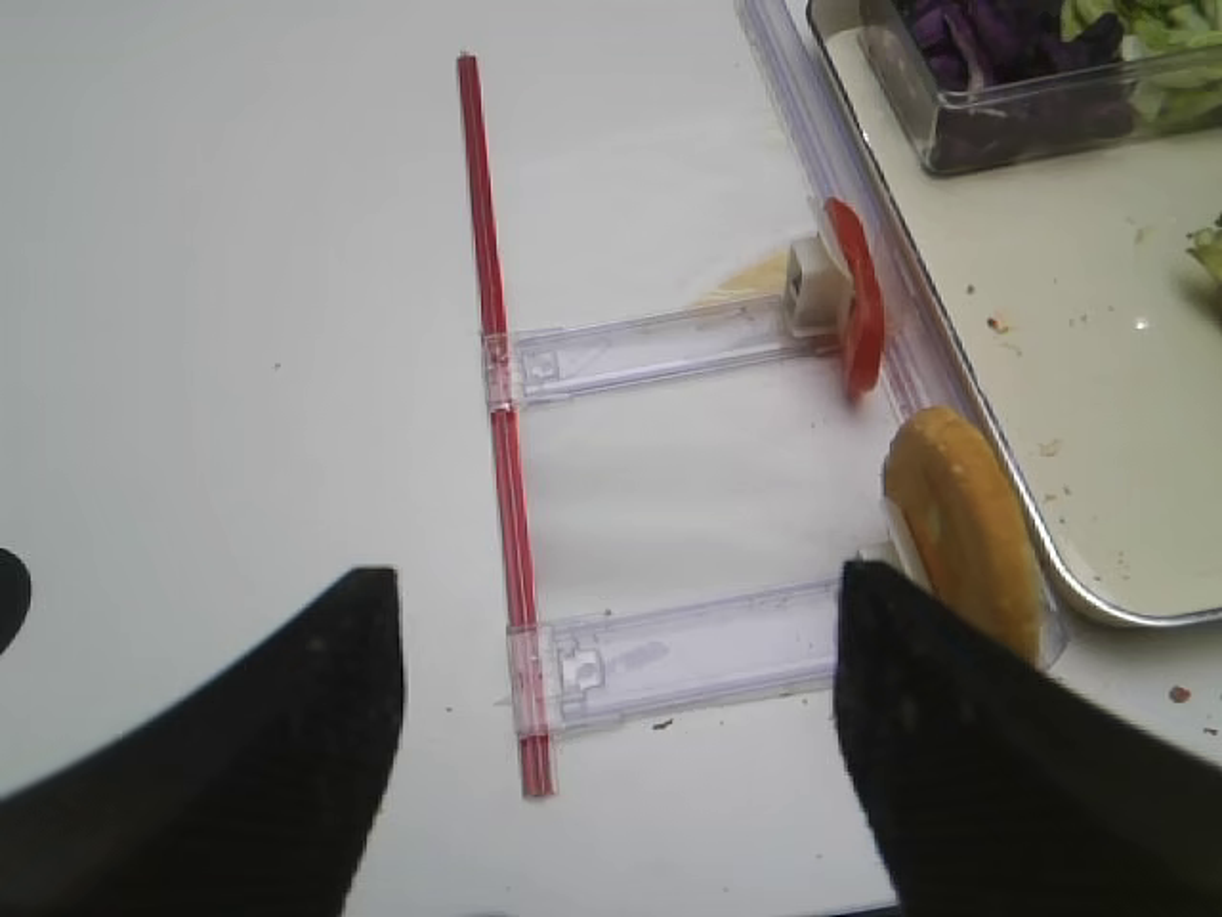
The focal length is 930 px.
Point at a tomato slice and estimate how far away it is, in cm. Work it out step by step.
Location: (863, 333)
Opposite edges: (848, 204), (869, 390)
Span in the image = sqrt((869 - 848)^2 + (390 - 204)^2) = 187 px
Actual span: about 7.2 cm
Depth = focal length * actual span / span in the image = 930 * 7.2 / 187 = 35.8 cm
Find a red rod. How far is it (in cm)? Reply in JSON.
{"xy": [510, 495], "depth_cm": 36.2}
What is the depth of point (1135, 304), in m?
0.384
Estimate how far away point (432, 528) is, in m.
0.357
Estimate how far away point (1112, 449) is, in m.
0.350
